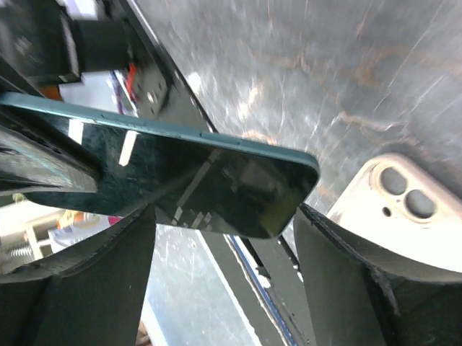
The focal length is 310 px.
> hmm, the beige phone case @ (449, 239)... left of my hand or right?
Right.
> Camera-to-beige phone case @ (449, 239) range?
15.9 cm.
